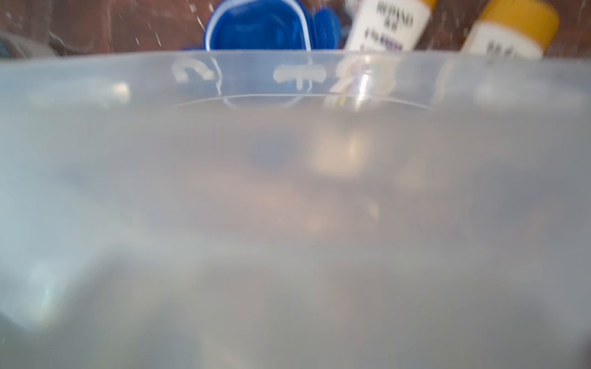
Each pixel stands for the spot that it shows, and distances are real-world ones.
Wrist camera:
Straight-line distance, the point at 252,13 to the point at 331,8: 6 cm.
Measured from the camera, the point at 10,11 is 23 cm away.
The camera is separated from the point at 331,8 by 19 cm.
The point at 257,27 is at a depth of 20 cm.
